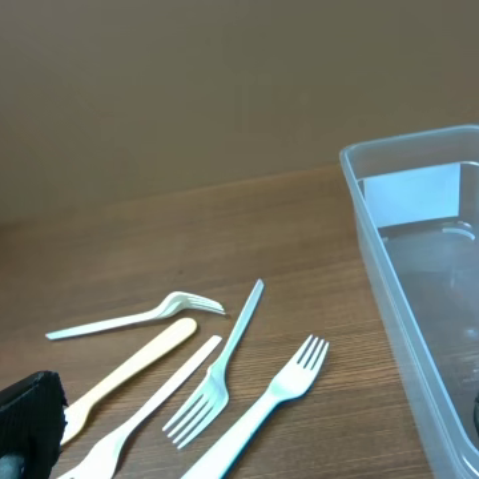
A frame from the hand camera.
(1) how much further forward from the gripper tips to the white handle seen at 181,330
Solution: The white handle seen at 181,330: 0.225 metres.
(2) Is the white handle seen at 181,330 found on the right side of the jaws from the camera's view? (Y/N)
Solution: N
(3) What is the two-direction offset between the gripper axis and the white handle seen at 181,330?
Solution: It's 0.077 metres left and 0.157 metres down in the gripper's frame.
